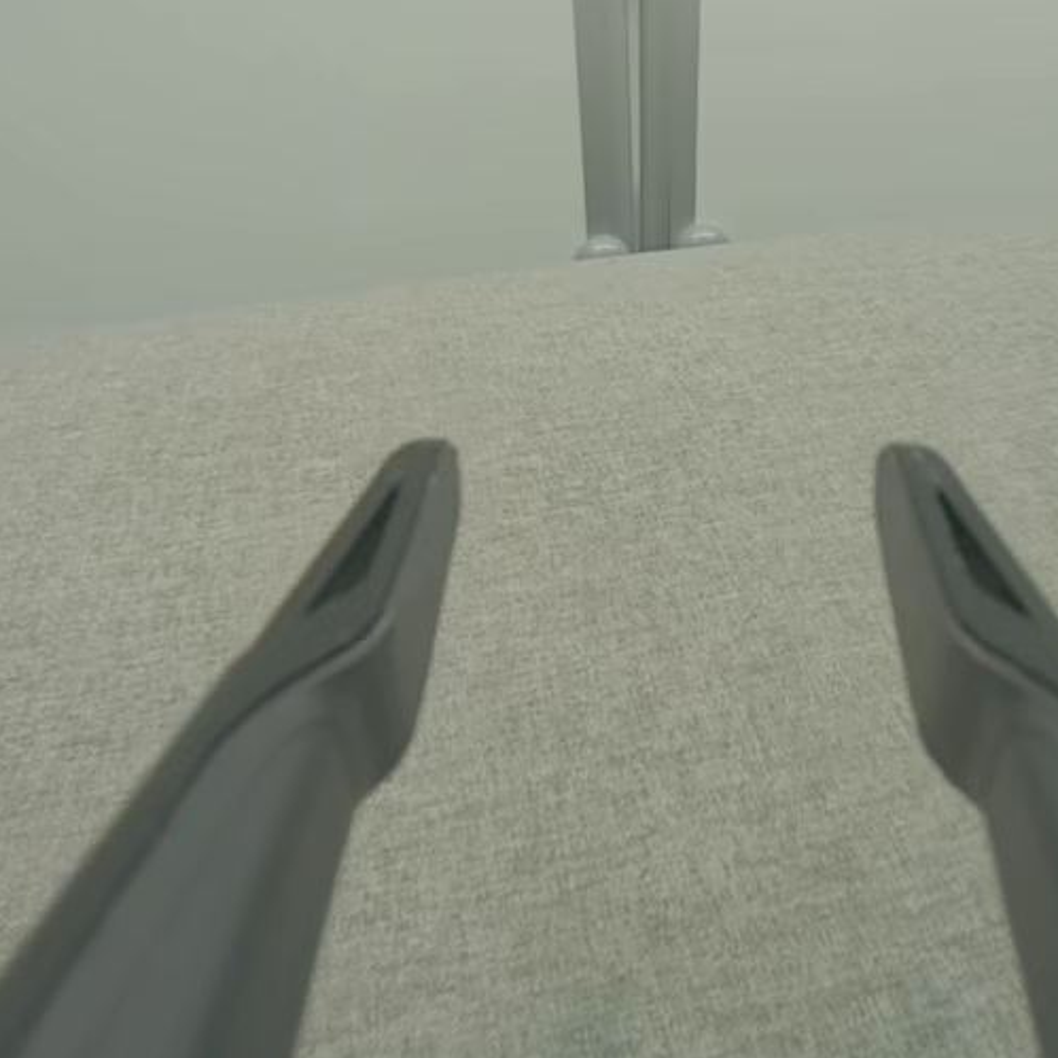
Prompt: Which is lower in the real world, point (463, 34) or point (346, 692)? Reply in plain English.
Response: Point (463, 34) is lower.

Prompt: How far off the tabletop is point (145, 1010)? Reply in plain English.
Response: It's 0.102 m up.

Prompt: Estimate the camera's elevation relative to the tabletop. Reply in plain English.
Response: It's 0.159 m up.

